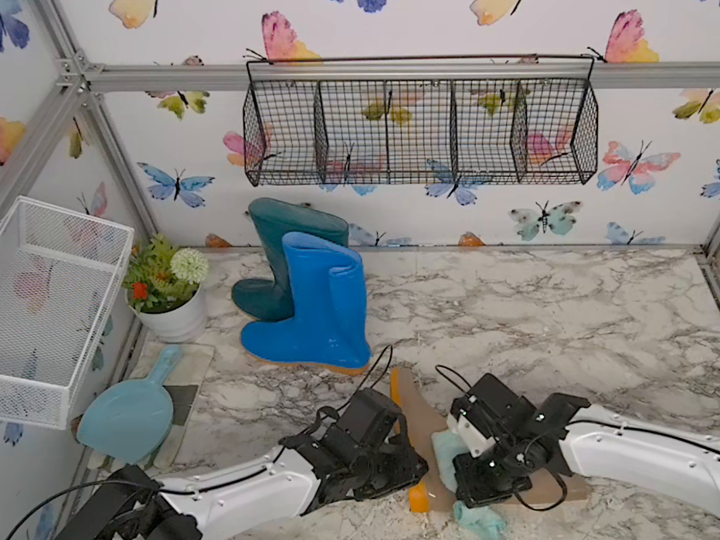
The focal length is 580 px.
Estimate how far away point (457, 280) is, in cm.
118.0
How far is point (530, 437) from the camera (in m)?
0.64
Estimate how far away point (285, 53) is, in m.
0.94
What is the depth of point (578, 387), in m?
1.02
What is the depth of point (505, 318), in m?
1.12
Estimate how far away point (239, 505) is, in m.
0.52
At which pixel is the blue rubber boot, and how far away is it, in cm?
(327, 283), 85.0 cm
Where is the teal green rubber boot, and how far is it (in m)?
(262, 299), 1.089 m
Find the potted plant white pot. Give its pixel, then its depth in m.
(167, 298), 1.028 m
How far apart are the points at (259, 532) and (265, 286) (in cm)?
42.4
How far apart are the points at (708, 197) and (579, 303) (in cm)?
34.5
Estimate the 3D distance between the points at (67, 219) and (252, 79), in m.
0.36
